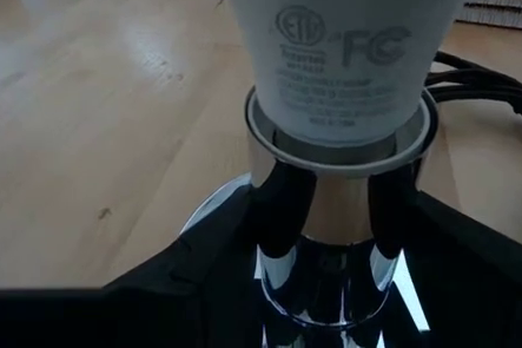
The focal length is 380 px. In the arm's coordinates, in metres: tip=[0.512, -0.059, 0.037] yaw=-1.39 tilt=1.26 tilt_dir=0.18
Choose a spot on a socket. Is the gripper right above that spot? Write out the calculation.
Socket: at (334, 266)
Going straight down, the gripper lands at: (319, 280)
Offset right in the image: about 0.000 m
Offset up in the image: about -0.021 m (measured parallel to the ground, though from here the point appears above the landing spot)
Image right, in the arm's axes = (cos(yaw), sin(yaw)) = (cos(-1.39), sin(-1.39)) = (0.180, -0.984)
Image up, in the arm's axes = (-sin(yaw), cos(yaw)) = (0.984, 0.180)
Move = offset right * image right + offset up * image up = 0.000 * (0.180, -0.984) + (-0.021) * (0.984, 0.180) = (-0.021, -0.004) m
Goal = tip + move = (0.512, -0.059) + (-0.021, -0.004) = (0.491, -0.063) m
Length of the move = sqrt((-0.021)^2 + (-0.004)^2) = 0.021 m
Lined up (within 0.02 m)? 0.021 >= 0.02, so no
